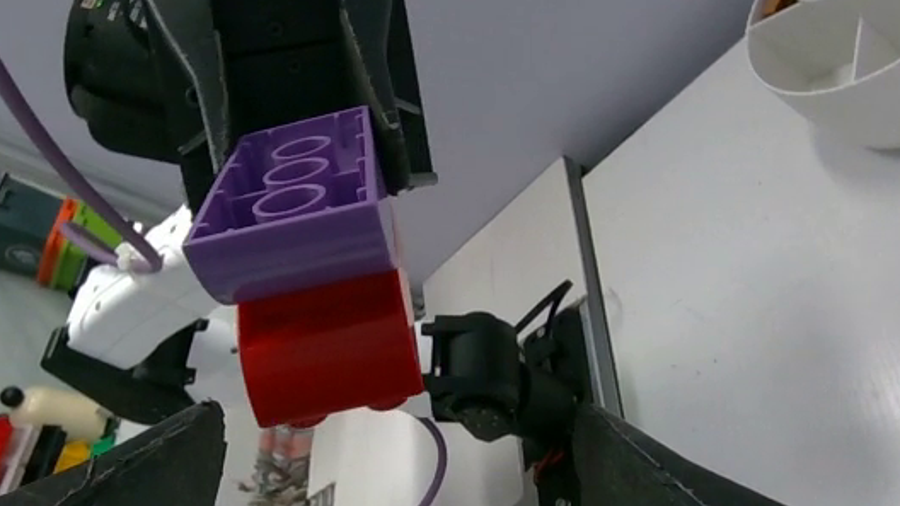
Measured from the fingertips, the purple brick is 6 centimeters away.
